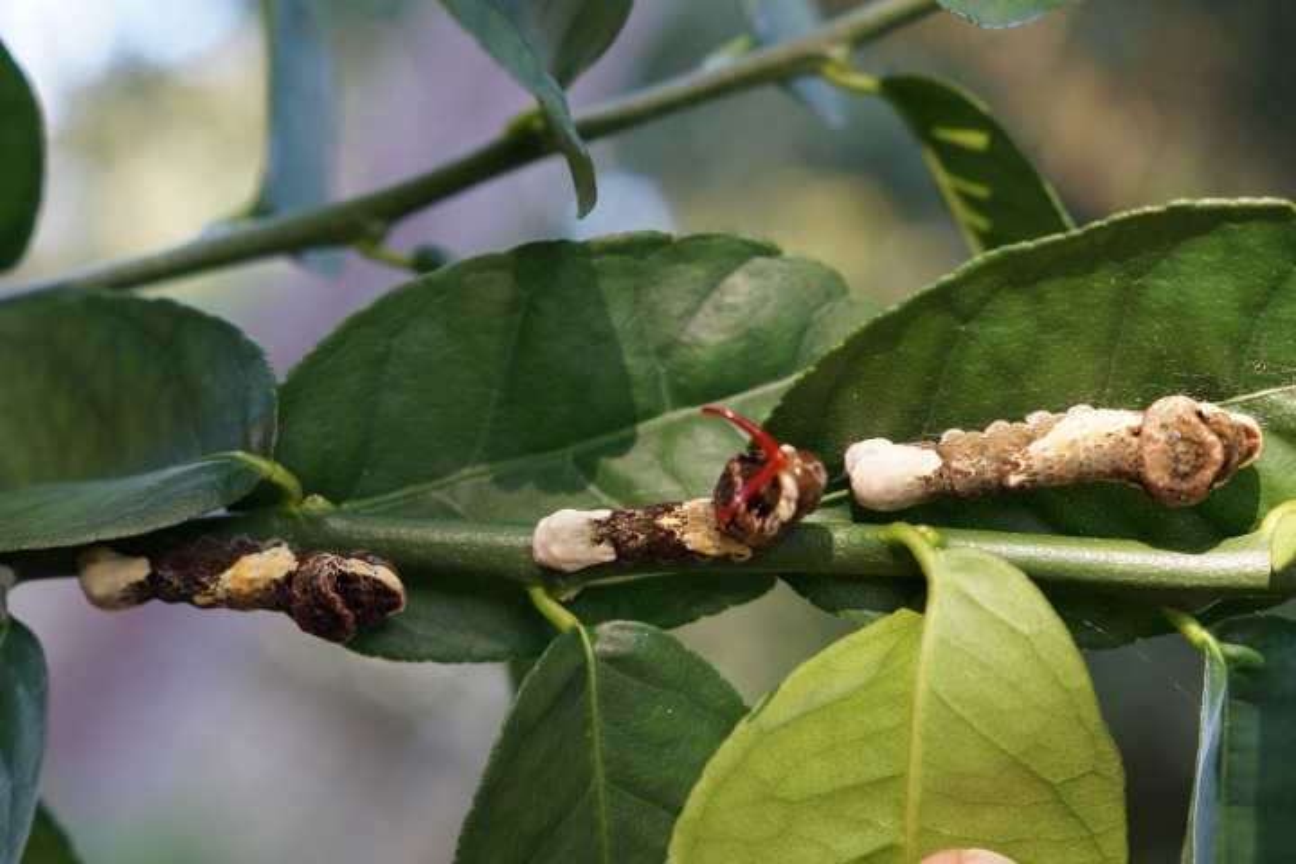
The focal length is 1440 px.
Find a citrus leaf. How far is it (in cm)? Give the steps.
Location: (553, 407)
Opposite edges: (332, 499), (839, 283)
Size in pixels = √((839 − 332)² + (499 − 283)²) = 551 px
Actual size ≈ 6.2 cm
Distance = focal length × actual size ÷ size in pixels = 1440 × 6.2 ÷ 551 = 16.2 cm
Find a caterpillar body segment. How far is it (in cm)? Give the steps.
Location: (1062, 454)
Opposite edges: (846, 472), (1260, 440)
Size in pixels = √((1260 − 846)² + (472 − 440)²) = 415 px
Actual size ≈ 4.0 cm
Distance = focal length × actual size ÷ size in pixels = 1440 × 4.0 ÷ 415 = 13.9 cm
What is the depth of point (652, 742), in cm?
14.8
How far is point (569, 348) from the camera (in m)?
0.161
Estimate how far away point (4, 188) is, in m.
0.193
